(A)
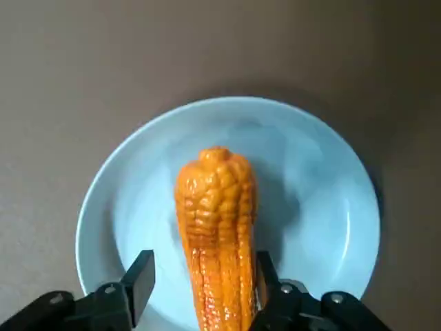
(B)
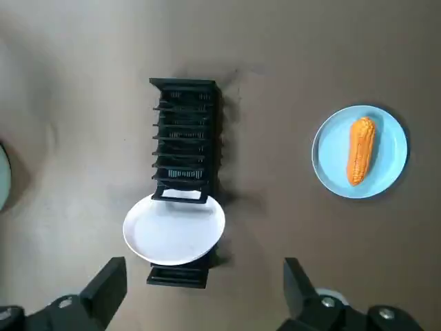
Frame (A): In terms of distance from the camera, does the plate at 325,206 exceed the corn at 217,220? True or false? true
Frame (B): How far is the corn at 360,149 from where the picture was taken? The corn at 360,149 sits about 50.2 cm away.
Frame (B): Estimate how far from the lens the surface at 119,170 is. The depth is 58.6 cm.
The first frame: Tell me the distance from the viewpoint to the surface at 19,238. About 16.7 cm.
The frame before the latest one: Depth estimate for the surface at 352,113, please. 17.3 cm or so.
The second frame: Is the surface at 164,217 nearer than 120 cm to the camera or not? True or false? true
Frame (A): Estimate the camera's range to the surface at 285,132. About 16.2 cm.
